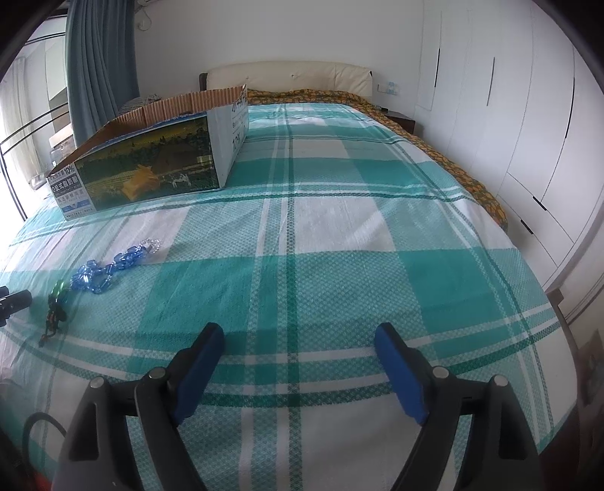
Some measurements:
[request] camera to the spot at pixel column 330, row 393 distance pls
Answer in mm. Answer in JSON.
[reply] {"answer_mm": 97}
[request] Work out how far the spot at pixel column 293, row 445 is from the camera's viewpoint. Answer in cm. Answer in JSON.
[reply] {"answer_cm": 7.9}
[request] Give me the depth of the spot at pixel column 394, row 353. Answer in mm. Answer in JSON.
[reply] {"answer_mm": 86}
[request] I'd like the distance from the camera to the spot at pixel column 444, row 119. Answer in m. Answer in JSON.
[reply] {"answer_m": 1.642}
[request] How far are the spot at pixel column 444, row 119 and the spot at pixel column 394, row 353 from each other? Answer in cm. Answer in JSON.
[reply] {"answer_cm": 256.9}
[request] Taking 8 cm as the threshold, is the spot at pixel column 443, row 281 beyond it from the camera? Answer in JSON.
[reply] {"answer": true}
